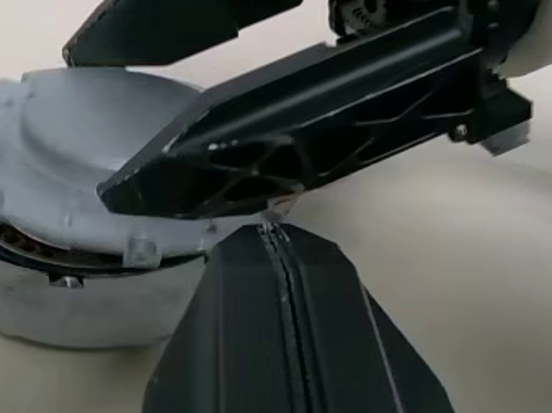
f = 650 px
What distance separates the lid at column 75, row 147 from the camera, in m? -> 0.147 m
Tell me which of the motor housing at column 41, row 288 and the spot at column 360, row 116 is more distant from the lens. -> The motor housing at column 41, row 288
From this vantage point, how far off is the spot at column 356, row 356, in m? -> 0.066 m
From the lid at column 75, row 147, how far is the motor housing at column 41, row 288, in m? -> 0.033 m
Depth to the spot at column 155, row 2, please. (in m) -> 0.174 m
